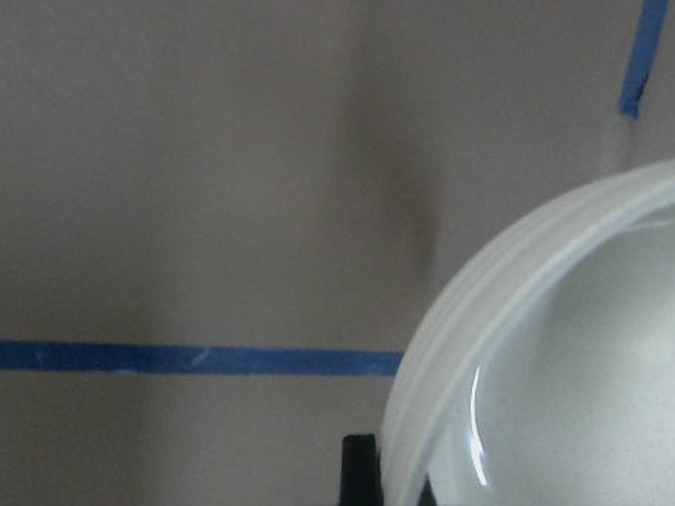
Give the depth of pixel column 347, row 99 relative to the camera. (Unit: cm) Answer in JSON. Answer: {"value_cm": 21.5}
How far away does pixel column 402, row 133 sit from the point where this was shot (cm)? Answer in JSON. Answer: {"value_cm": 22.2}
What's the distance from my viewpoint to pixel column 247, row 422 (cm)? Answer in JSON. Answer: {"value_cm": 23.6}
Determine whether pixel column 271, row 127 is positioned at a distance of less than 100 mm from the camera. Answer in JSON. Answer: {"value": false}
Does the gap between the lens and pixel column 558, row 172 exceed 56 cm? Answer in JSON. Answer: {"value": false}
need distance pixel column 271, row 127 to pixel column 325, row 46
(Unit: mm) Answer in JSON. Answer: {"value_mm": 30}
